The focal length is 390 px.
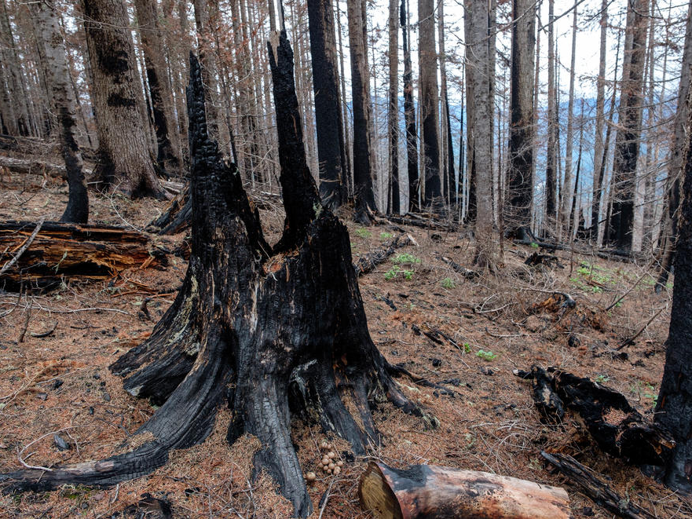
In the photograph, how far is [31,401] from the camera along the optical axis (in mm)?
3078

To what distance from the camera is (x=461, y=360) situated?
4.93 meters

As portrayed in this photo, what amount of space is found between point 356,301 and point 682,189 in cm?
246

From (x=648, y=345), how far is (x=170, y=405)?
6.85 meters

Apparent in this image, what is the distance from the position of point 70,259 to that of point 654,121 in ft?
59.3

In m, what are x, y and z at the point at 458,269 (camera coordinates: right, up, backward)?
(2.41, -0.22, -8.38)

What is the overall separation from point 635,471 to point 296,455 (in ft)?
8.09

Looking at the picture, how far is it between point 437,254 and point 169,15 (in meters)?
13.4

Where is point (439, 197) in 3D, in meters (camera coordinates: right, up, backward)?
(3.67, 2.43, -15.36)

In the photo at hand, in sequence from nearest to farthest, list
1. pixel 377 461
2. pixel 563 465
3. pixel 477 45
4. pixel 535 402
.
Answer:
pixel 377 461
pixel 563 465
pixel 535 402
pixel 477 45

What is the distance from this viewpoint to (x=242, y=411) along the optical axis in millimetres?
2741

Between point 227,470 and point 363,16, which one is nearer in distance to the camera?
point 227,470

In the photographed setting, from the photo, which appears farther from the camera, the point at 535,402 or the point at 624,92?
the point at 624,92

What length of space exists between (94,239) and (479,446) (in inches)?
211

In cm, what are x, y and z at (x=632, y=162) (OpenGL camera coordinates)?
(1018, 343, -1379)

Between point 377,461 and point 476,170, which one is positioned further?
point 476,170

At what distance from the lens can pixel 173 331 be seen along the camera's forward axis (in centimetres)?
340

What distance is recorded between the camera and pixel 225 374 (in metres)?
2.95

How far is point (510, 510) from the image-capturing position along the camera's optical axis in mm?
2189

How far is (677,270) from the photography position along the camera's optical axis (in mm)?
2778

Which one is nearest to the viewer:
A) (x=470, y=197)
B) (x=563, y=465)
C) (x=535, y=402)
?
(x=563, y=465)

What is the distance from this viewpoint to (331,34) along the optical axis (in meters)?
11.3

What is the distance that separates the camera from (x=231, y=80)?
33.8 feet
